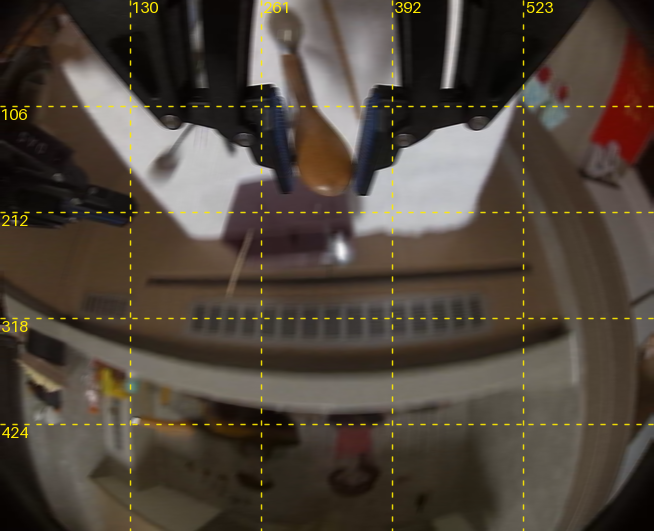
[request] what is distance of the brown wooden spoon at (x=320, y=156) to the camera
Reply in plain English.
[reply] Approximately 11.4cm.
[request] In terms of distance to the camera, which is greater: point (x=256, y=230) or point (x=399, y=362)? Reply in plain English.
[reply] Point (x=399, y=362), it's more distant.
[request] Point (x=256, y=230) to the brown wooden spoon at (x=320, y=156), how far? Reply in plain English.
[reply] I get 22.8cm.
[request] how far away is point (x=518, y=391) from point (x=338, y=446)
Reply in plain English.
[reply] Roughly 65.9cm.
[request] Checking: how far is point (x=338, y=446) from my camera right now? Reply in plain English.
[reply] Approximately 74.5cm.
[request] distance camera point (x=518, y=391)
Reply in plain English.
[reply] Somewhere near 45.6cm.
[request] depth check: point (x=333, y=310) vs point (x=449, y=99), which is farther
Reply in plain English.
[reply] I'd go with point (x=333, y=310).
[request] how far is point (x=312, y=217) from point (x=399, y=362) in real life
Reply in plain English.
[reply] Close to 26.9cm.
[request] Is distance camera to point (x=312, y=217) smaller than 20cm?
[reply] No.
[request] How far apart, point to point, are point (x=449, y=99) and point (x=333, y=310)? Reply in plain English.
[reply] The distance is about 39.3cm.
